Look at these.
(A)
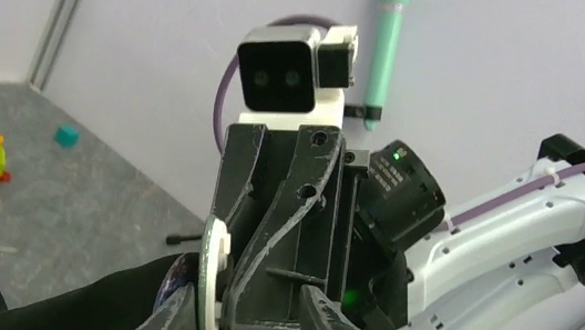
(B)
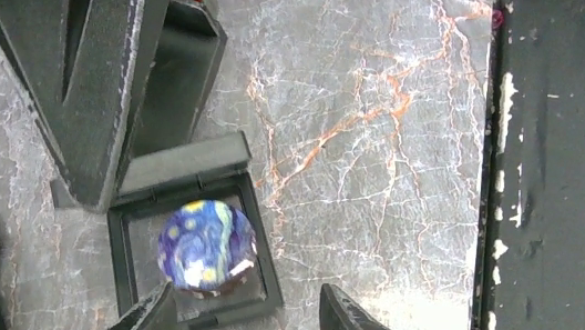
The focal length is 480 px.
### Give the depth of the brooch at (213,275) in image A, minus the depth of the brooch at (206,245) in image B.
-2.7 cm

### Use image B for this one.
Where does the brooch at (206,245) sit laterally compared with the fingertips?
1.8 cm left

